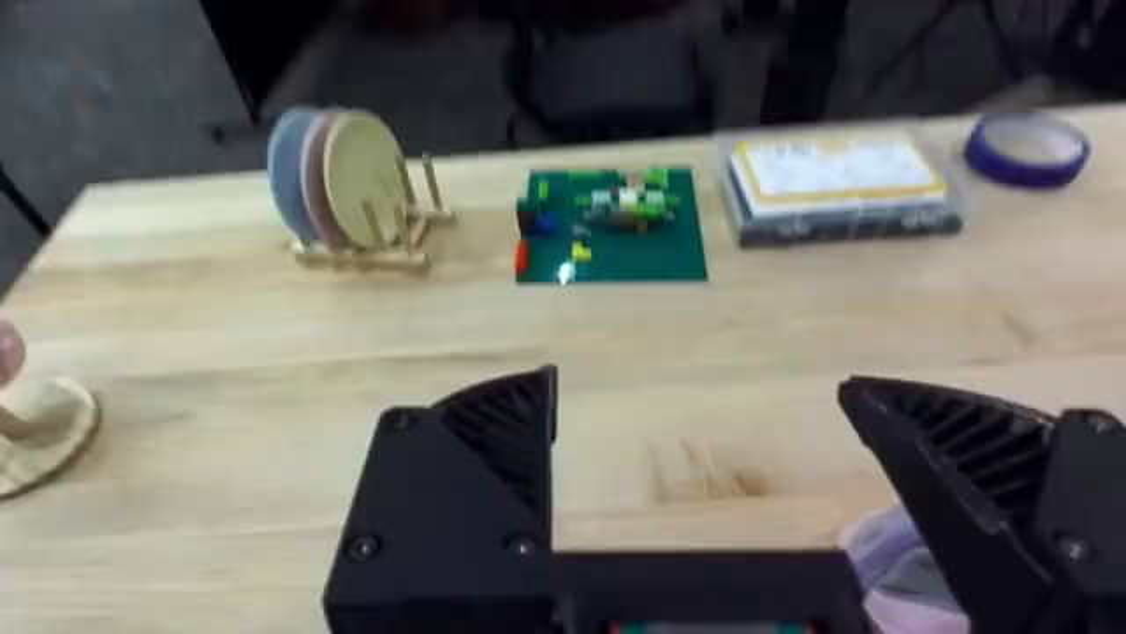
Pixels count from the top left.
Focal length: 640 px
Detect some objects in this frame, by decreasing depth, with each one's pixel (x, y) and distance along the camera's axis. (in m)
- green toy brick: [655, 176]; 0.624 m
- purple tape roll: [1031, 150]; 0.597 m
- green building block baseplate: [581, 247]; 0.558 m
- round plate: [361, 175]; 0.554 m
- clear plastic case: [838, 217]; 0.527 m
- round plate: [285, 140]; 0.521 m
- round plate: [314, 191]; 0.514 m
- round wooden object: [44, 427]; 0.468 m

